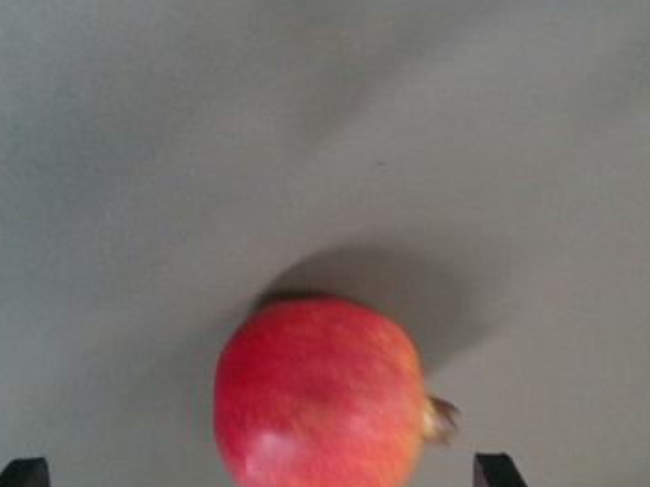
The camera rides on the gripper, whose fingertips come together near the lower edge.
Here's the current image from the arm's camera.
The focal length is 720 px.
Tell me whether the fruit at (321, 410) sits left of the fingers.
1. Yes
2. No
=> 2. No
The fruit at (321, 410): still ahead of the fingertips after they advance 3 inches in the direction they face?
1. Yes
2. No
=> 2. No
